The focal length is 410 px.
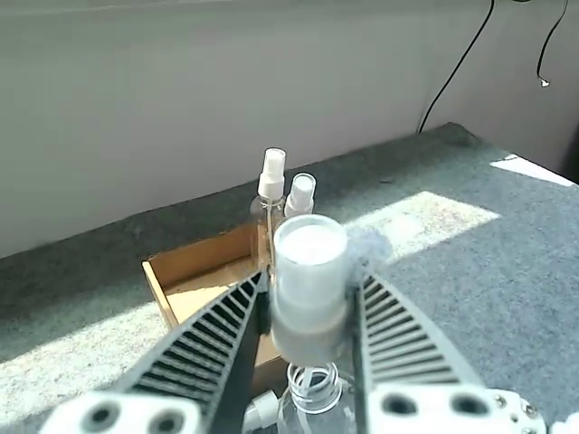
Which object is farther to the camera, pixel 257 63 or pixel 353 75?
pixel 353 75

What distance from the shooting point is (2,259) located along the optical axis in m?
0.443

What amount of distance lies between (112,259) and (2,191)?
12.5cm

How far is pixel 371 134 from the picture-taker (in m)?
0.665

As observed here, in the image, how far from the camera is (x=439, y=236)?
19.56 inches

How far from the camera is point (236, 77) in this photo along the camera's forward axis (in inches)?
18.89

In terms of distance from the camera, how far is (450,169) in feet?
2.055

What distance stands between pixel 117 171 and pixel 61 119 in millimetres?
81

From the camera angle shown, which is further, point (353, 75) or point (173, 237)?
point (353, 75)

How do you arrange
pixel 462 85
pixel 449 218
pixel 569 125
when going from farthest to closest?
pixel 569 125 → pixel 462 85 → pixel 449 218

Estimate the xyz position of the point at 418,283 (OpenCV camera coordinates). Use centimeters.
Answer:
(13.6, 7.1, 43.4)

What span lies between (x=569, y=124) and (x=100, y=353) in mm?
1179

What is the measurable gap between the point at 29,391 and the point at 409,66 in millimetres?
614

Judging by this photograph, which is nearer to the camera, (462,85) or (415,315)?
(415,315)

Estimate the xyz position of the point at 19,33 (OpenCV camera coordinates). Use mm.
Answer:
(-229, -155, 345)

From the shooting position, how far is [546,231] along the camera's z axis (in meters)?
0.510

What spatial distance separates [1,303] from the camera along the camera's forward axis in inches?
15.59

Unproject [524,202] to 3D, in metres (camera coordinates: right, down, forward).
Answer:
(0.320, -0.018, 0.560)

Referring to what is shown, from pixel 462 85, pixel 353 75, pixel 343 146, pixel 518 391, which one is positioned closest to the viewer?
pixel 518 391

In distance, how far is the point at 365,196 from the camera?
1.840ft

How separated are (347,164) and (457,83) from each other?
26.2 centimetres

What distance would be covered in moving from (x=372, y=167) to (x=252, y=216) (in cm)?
29.3

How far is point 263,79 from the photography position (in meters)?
0.500
